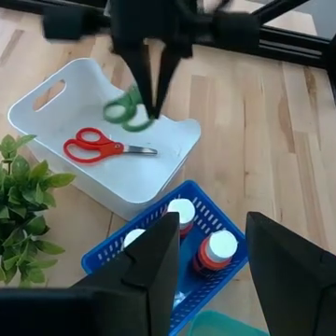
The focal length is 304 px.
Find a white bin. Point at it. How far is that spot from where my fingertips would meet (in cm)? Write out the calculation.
Where the fingertips would meet: at (215, 224), depth: about 11.0 cm
White bin: at (64, 97), depth: about 40.1 cm
Forward = object depth - fingertip depth = 40.1 - 11.0 = 29.1 cm
Right of the fingertips: about -17.3 cm
Down from the fingertips: about -11.7 cm
Total distance = sqrt(forward^2 + right^2 + down^2) = sqrt(29.1^2 + (-17.3)^2 + (-11.7)^2) = 35.8 cm
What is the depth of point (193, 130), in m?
0.38
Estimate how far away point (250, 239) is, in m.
0.10
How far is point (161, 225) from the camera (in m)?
0.09
